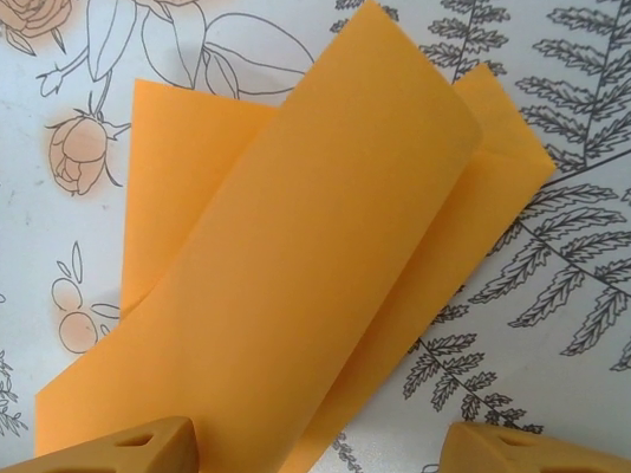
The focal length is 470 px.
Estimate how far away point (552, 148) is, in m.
0.075
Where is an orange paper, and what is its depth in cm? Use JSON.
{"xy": [304, 232], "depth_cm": 7.7}
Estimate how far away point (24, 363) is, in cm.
12.7
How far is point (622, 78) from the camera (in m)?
0.071
